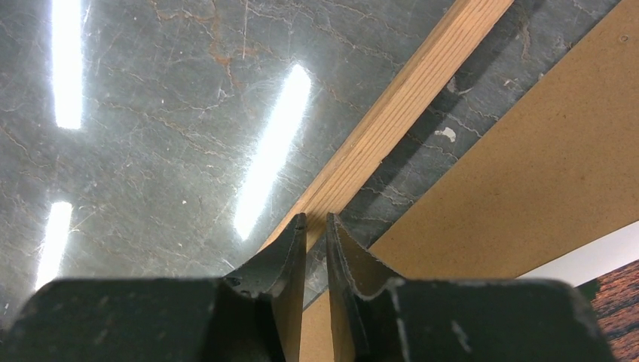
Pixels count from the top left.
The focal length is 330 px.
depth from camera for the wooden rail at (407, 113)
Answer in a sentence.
The estimated depth of the wooden rail at (407, 113) from the camera is 13.8 centimeters.
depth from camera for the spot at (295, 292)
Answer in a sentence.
The estimated depth of the spot at (295, 292) from the camera is 8.4 centimeters.
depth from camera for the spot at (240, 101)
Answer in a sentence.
The estimated depth of the spot at (240, 101) from the camera is 18.9 centimeters.
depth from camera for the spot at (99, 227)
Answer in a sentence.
The estimated depth of the spot at (99, 227) from the camera is 20.7 centimeters.
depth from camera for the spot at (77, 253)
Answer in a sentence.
The estimated depth of the spot at (77, 253) from the camera is 21.0 centimeters.
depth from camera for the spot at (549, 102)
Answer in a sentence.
The estimated depth of the spot at (549, 102) from the camera is 15.7 centimeters.
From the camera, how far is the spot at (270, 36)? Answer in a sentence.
The estimated depth of the spot at (270, 36) from the camera is 18.5 centimeters.
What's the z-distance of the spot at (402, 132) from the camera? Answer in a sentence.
The spot at (402, 132) appears at a camera distance of 14.0 centimeters.
